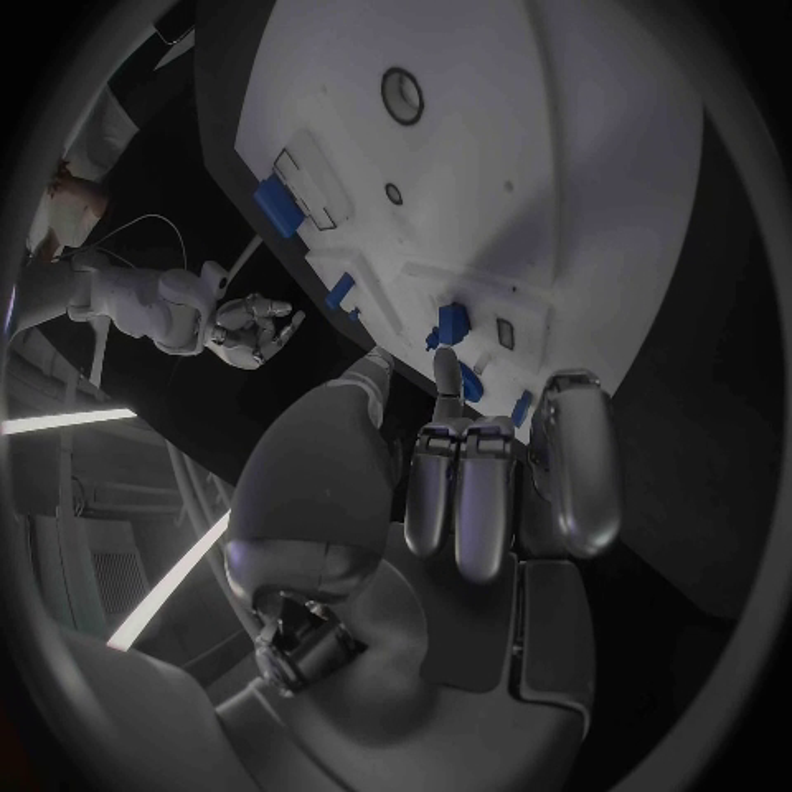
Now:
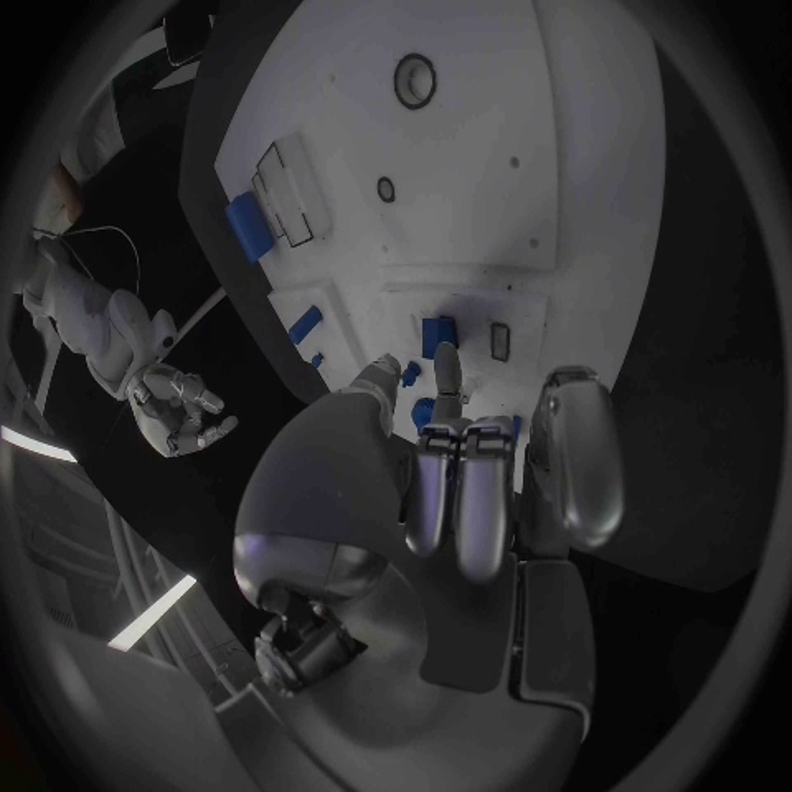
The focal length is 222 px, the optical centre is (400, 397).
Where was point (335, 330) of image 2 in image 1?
[367, 294]
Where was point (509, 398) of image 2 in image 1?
[520, 375]
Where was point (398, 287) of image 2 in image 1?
[416, 271]
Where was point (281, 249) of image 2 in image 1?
[311, 225]
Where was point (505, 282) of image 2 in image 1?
[510, 284]
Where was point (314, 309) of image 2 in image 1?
[347, 276]
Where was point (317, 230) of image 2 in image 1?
[339, 219]
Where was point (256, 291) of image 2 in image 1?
[294, 251]
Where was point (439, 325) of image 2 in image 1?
[453, 311]
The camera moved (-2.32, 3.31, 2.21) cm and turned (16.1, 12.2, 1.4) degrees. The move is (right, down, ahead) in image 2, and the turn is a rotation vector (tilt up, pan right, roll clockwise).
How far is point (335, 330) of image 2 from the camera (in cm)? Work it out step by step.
In image 1: (367, 294)
Lens distortion: too large to triangulate
Depth by eye ~ 22.2 cm
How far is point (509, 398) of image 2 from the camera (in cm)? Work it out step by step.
In image 1: (520, 375)
Lens distortion: too large to triangulate
Depth by eye ~ 16.2 cm
